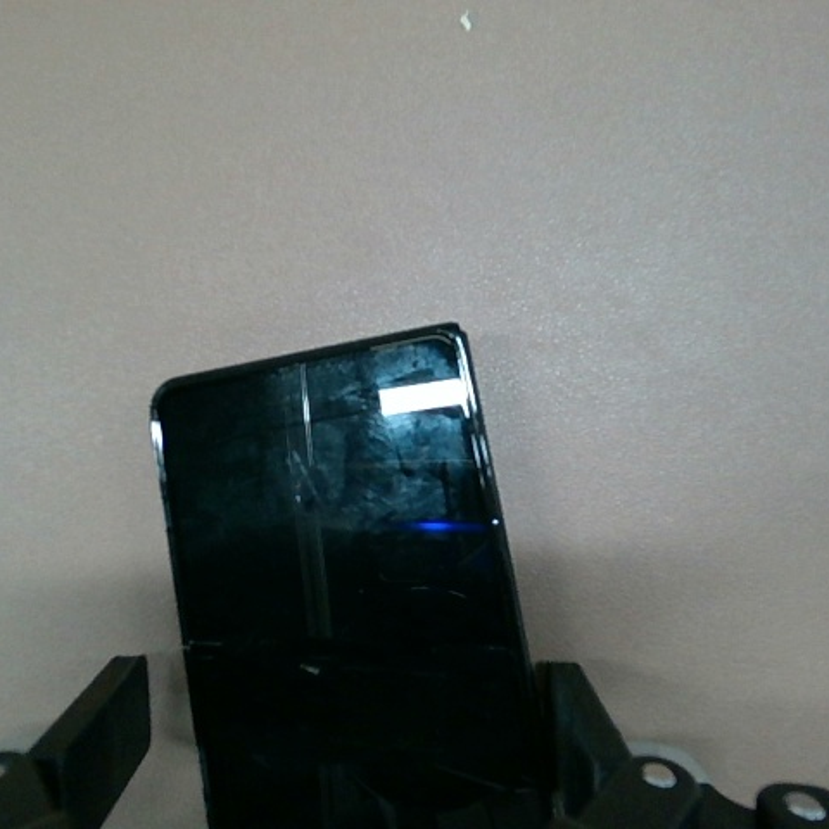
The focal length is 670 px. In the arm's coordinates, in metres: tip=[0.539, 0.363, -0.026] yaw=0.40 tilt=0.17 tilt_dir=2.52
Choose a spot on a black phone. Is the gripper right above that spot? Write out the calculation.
Black phone: at (361, 689)
Spot straight below the gripper: (346, 675)
Error right in the picture ≈ 0.009 m
Error up in the picture ≈ 0.008 m (measured in the arm's xy plane; from this camera angle, the point appears below the landing spot)
Picture right, in the arm's axes = (cos(yaw), sin(yaw)) = (cos(0.40), sin(0.40)) = (0.921, 0.389)
Picture up, in the arm's axes = (-sin(yaw), cos(yaw)) = (-0.389, 0.921)
Move = error right × picture right + error up × picture up = 0.009 × (0.921, 0.389) + 0.008 × (-0.389, 0.921) = (0.005, 0.011) m
Goal = tip + move = (0.539, 0.363) + (0.005, 0.011) = (0.544, 0.374) m
Distance to move = √(0.005² + 0.011²) = 0.012 m
Lined up (within 0.02 m)? 0.012 < 0.02, so yes
